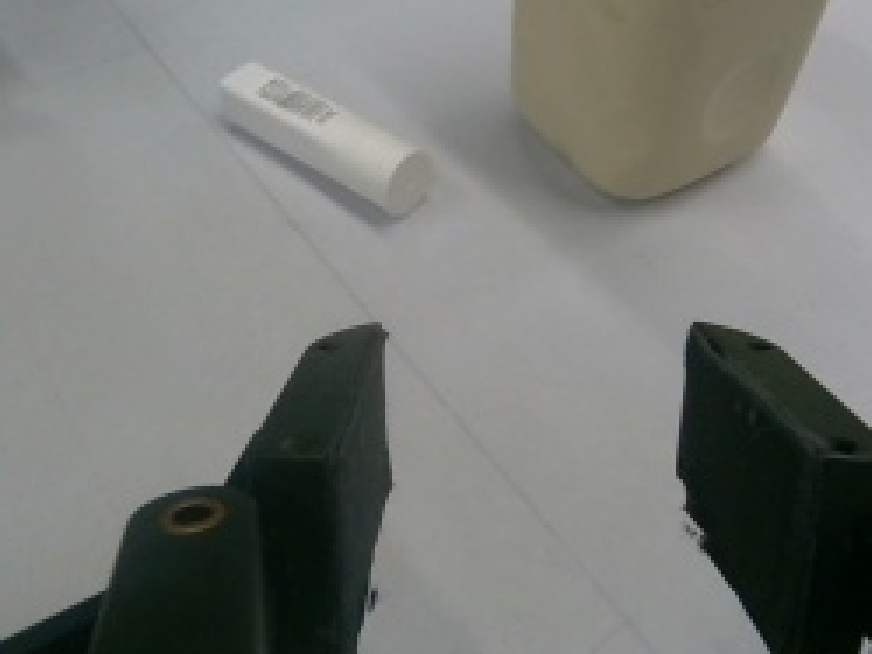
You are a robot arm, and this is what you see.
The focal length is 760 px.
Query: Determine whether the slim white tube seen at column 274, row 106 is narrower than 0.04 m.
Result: yep
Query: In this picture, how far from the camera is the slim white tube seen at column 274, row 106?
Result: The slim white tube seen at column 274, row 106 sits about 27 cm away.
